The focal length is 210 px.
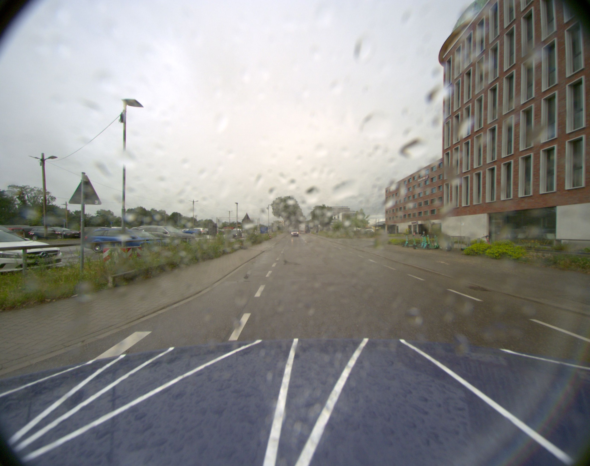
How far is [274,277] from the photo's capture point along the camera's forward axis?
7298mm

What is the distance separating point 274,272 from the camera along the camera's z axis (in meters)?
8.12

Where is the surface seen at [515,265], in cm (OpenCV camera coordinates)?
(1074, 149, 1012)

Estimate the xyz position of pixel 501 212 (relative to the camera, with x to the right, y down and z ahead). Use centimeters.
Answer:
(1659, -186, 1676)

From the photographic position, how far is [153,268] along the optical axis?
673 cm

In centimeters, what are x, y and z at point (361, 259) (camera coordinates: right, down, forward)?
(417, 157, 1325)

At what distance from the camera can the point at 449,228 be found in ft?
74.5

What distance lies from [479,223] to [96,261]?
26383mm

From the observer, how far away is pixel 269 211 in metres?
38.8

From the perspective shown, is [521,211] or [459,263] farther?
[521,211]

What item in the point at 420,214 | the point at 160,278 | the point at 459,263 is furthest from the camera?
the point at 420,214

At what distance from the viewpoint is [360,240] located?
124 ft

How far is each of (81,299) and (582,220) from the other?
22558 millimetres

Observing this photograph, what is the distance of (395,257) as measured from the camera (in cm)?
1425

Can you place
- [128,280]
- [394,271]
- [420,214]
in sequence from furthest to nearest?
[420,214] → [394,271] → [128,280]

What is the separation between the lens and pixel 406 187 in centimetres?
7341

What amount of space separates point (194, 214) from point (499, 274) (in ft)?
175

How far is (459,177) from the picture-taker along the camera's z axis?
21240mm

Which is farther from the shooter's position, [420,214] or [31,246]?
[420,214]

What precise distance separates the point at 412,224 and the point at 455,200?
4694cm

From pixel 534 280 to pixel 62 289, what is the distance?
47.1 ft

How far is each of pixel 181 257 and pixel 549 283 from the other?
13.5m

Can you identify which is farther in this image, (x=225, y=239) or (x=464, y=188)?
(x=464, y=188)
